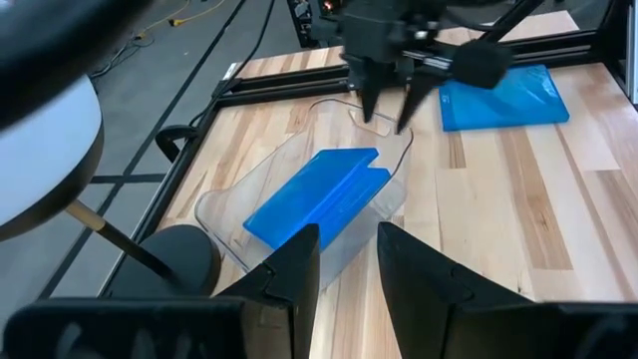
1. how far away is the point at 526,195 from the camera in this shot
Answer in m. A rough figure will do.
about 0.41 m
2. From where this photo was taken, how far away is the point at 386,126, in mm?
about 563 mm
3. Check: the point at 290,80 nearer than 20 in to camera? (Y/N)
N
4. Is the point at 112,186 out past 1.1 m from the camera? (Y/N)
Y
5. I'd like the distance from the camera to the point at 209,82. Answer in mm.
about 2572 mm
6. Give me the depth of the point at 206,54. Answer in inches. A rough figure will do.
about 114 in
